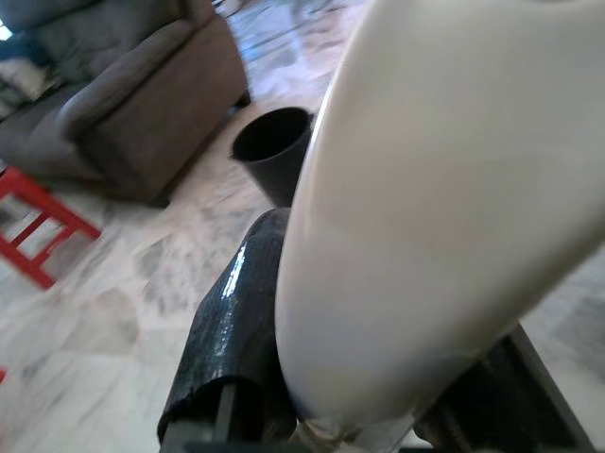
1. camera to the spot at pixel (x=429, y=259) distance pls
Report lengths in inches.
2.5
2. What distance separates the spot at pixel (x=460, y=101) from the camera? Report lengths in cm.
6.3
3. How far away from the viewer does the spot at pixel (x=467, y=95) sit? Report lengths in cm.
6.3
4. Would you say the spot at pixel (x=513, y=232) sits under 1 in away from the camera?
No.
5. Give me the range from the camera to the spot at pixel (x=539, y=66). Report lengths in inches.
2.3
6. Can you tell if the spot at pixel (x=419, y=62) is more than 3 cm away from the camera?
Yes.
